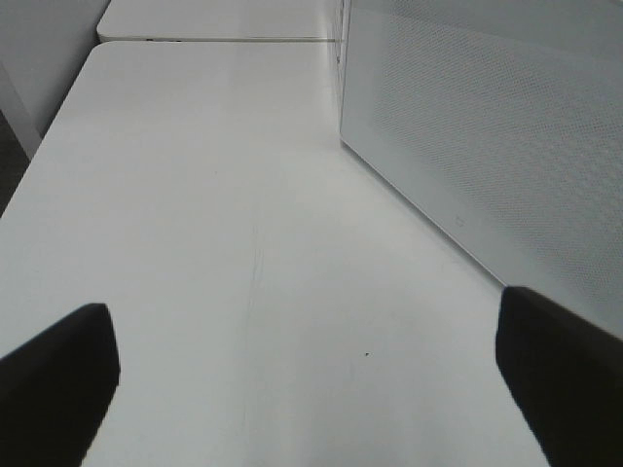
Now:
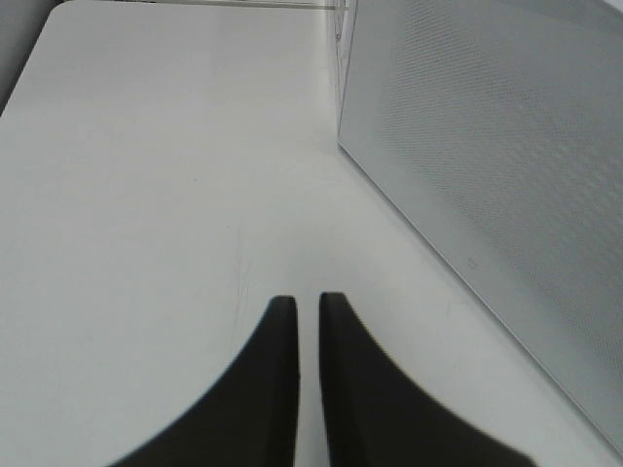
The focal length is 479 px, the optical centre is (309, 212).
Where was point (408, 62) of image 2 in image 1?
[391, 47]
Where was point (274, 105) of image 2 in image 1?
[283, 115]
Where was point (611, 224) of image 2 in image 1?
[560, 142]
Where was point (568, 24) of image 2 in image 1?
out of view
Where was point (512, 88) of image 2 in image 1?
[471, 46]
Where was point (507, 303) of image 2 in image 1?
[493, 251]
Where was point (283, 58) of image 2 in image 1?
[291, 80]
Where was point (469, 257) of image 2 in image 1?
[457, 216]
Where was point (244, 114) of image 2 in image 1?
[258, 122]
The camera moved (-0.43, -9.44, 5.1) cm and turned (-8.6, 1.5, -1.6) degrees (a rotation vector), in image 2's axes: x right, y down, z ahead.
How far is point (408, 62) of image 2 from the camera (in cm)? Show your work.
In image 1: (391, 47)
Lens distortion: small
Without the rotation = (391, 47) rotated by (8.6, -1.5, 1.6) degrees = (389, -35)
Disparity in y = -35 − 62 = -97 px
Pixels from centre = -35 − 212 = -247 px
Depth = (focal length × move down − pixels from centre × move ahead) ÷ disparity = (479 × (-9.44) − (-247) × 5.1) ÷ (-97) = (-4521.76 − (-1259.7)) ÷ (-97) = -3262.06 ÷ (-97) = 33.6 cm
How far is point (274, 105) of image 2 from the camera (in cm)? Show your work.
In image 1: (283, 115)
Lens distortion: small
Without the rotation = (283, 115) rotated by (8.6, -1.5, 1.6) degrees = (273, 36)
Disparity in y = 36 − 105 = -69 px
Pixels from centre = 36 − 212 = -176 px
Depth = (focal length × move down − pixels from centre × move ahead) ÷ disparity = (479 × (-9.44) − (-176) × 5.1) ÷ (-69) = (-4521.76 − (-897.6)) ÷ (-69) = -3624.16 ÷ (-69) = 52.5 cm
